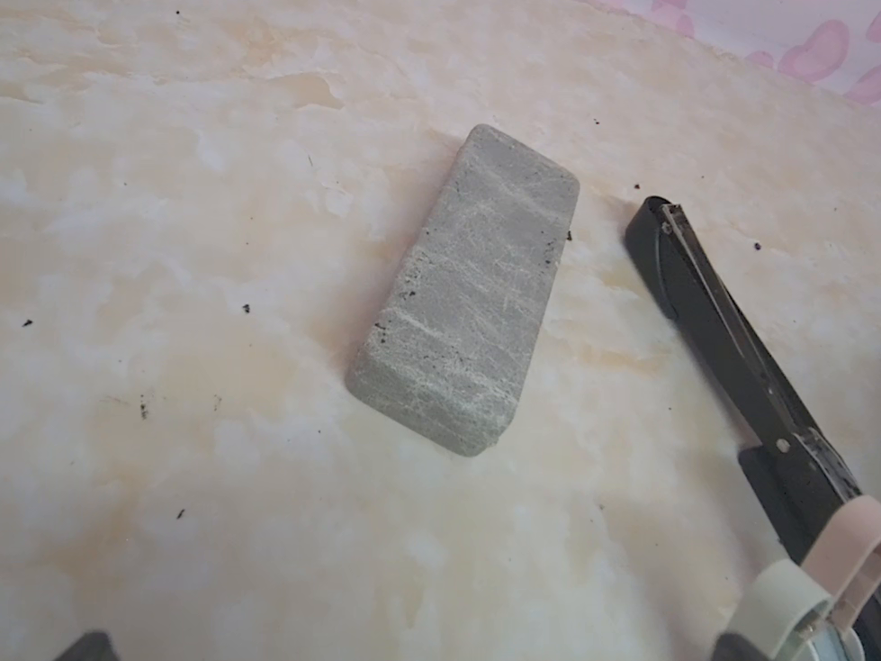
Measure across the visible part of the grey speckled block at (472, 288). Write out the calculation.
Physical span ≈ 6.4 cm
Edges: (406, 256), (541, 323)
Apparent span = √((541 − 406)² + (323 − 256)²) = 151 px
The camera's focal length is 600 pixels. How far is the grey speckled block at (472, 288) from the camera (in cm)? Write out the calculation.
Distance = focal length × physical span / apparent span = 600 × 6.4 / 151 = 25.4 cm
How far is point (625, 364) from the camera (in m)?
0.313
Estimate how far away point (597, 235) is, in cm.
36.0
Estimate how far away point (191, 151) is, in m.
0.298
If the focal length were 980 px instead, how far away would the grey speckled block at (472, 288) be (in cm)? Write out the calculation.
Distance = focal length × physical span / apparent span = 980 × 6.4 / 151 = 41.5 cm
